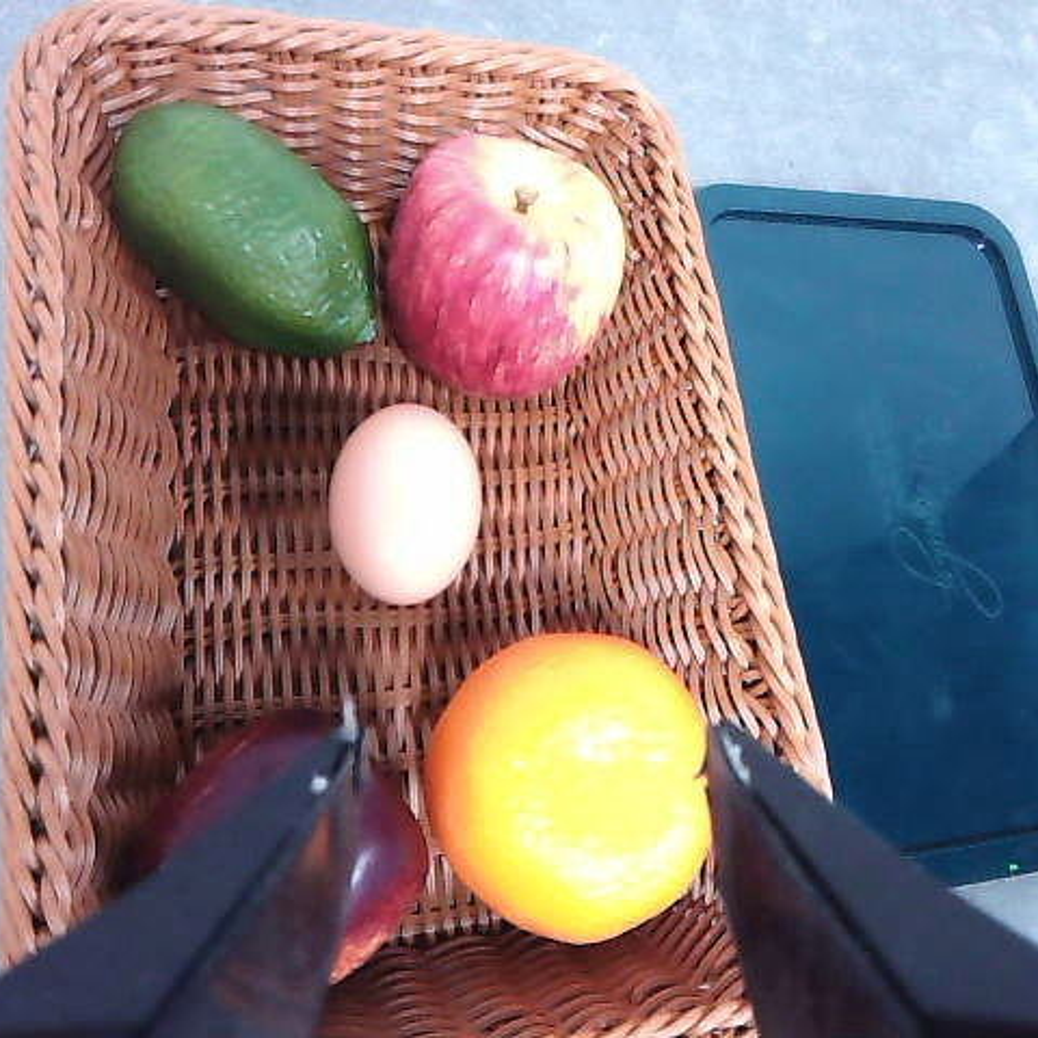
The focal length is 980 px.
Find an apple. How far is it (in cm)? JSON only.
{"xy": [504, 262], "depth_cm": 27.0}
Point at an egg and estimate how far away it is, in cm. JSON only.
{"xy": [405, 500], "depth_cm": 27.0}
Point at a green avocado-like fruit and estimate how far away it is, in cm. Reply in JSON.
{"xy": [245, 232], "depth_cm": 26.9}
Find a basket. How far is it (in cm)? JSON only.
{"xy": [89, 496], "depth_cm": 24.4}
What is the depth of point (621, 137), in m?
0.329
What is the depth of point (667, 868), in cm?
23.9
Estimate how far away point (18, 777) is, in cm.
21.0
